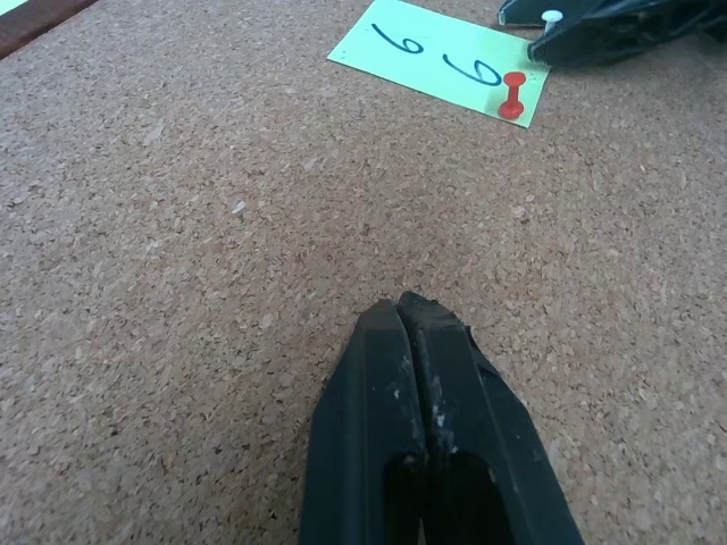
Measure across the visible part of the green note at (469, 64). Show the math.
Real span: about 7.5 cm
Edge pixels: (354, 26), (541, 88)
Apparent span = sqrt((541 - 354)^2 + (88 - 26)^2) = 197 px
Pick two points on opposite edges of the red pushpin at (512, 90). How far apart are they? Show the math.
Real span: about 1.5 cm
Edge pixels: (511, 119), (513, 72)
Apparent span = sqrt((513 - 511)^2 + (119 - 72)^2) = 47 px
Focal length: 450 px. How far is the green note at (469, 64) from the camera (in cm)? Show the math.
Distance from the camera = focal length * real span / apparent span = 450 * 7.5 / 197 = 17.1 cm
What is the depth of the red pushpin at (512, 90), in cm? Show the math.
Distance from the camera = focal length * real span / apparent span = 450 * 1.5 / 47 = 14.4 cm
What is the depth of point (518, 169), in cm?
13.6
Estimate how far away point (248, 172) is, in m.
0.130
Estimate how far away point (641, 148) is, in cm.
14.5
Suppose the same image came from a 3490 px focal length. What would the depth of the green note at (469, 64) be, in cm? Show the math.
Distance from the camera = focal length * real span / apparent span = 3490 * 7.5 / 197 = 132.9 cm
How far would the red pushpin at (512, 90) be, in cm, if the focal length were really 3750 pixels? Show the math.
Distance from the camera = focal length * real span / apparent span = 3750 * 1.5 / 47 = 119.7 cm
